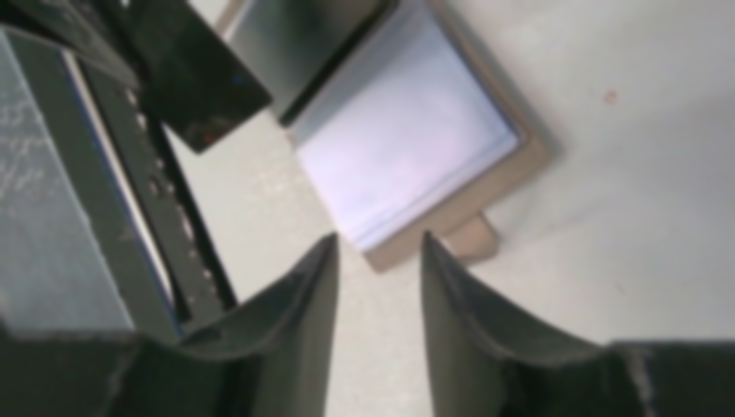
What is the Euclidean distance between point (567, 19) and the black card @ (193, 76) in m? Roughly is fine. 0.14 m
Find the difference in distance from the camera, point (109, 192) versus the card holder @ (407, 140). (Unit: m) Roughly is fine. 0.15 m
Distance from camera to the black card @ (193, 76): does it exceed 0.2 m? no
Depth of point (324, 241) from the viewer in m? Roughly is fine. 0.14 m
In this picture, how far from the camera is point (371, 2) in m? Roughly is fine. 0.19 m
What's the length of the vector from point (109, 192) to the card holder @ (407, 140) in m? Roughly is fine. 0.26 m
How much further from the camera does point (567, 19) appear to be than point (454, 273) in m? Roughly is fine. 0.05 m
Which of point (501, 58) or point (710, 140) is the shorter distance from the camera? point (710, 140)
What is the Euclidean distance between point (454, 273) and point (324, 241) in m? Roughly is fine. 0.05 m
